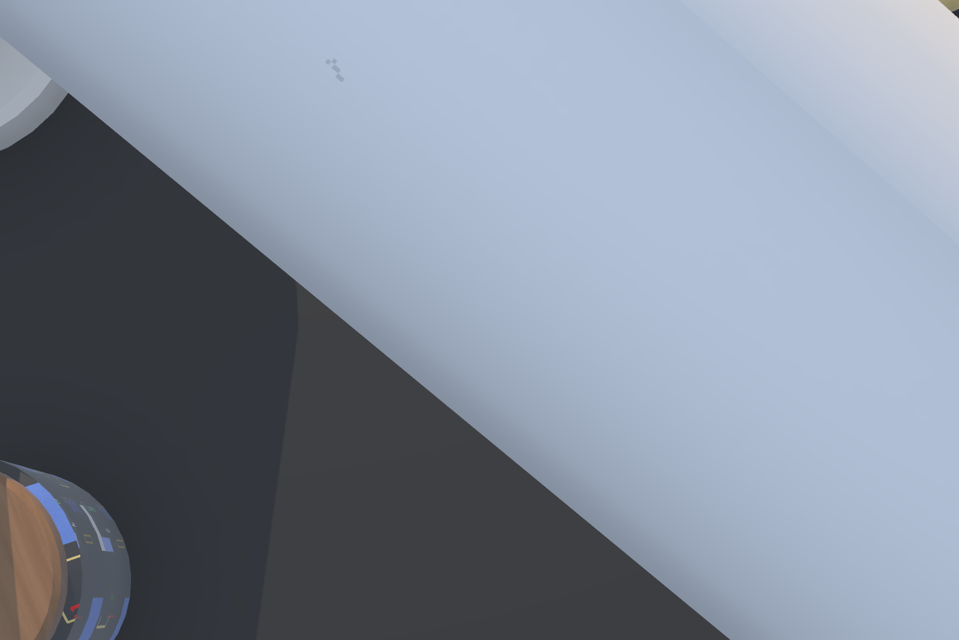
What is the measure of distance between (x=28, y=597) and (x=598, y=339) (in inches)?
19.09

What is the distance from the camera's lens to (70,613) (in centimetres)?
70.2

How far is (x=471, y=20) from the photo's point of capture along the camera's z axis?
0.708 ft

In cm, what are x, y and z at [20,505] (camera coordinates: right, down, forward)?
(-12.7, 5.1, 68.7)

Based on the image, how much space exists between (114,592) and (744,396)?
56.4cm

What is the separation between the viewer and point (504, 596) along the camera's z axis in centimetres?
80.7

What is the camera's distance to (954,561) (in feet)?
0.75

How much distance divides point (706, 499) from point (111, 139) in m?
0.61

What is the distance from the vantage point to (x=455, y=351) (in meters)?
0.23

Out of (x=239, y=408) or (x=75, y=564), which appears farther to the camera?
(x=239, y=408)

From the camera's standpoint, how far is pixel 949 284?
224mm

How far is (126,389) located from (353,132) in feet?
1.98

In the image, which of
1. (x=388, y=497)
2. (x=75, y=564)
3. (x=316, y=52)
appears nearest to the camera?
(x=316, y=52)

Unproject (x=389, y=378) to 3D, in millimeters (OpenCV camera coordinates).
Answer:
(-30, 19, 815)

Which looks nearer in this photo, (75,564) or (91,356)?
(75,564)

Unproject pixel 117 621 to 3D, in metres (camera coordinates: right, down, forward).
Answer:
(-0.115, 0.096, 0.787)

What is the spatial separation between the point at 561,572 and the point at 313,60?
600 mm

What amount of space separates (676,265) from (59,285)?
61.7cm

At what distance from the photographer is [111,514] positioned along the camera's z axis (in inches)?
31.89

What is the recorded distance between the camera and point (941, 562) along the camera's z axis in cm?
22.9

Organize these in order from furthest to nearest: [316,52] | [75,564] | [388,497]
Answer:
1. [388,497]
2. [75,564]
3. [316,52]

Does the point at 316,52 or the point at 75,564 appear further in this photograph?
the point at 75,564

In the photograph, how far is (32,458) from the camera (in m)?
0.81
